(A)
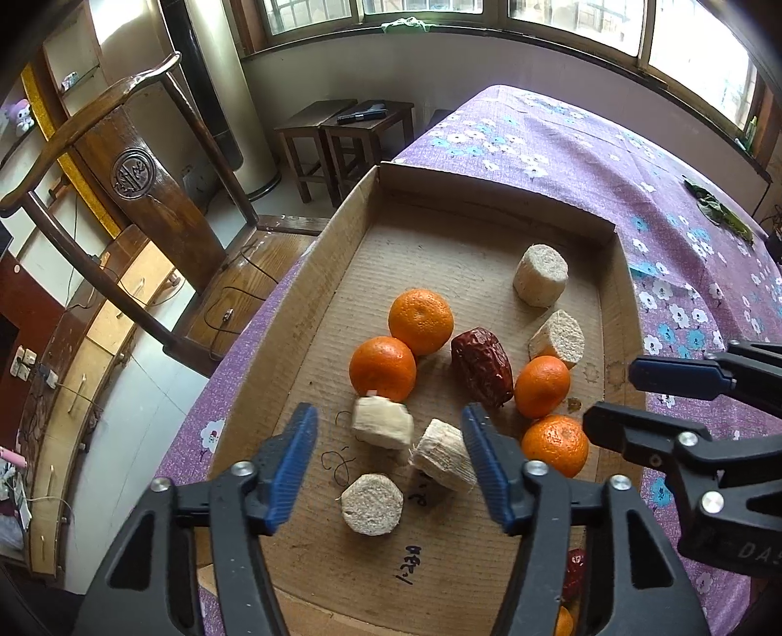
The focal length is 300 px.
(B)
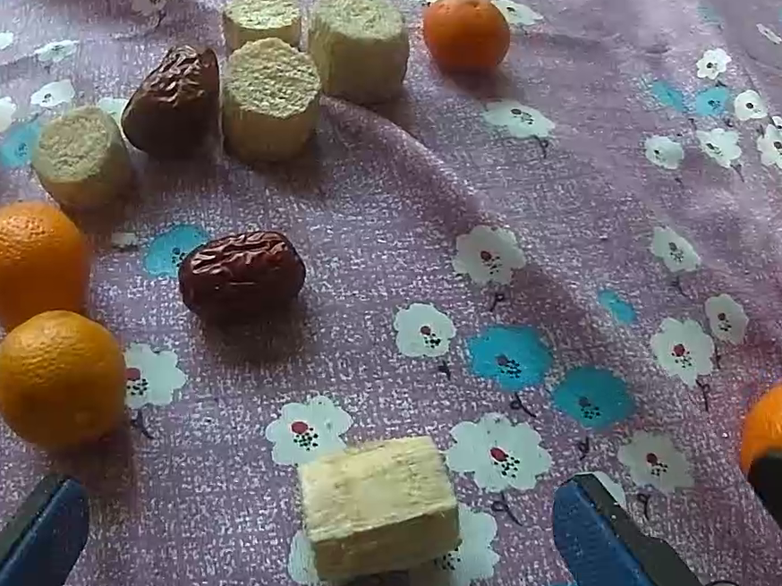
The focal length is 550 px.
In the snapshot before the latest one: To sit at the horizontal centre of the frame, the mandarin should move left.
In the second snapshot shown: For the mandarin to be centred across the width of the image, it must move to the right.
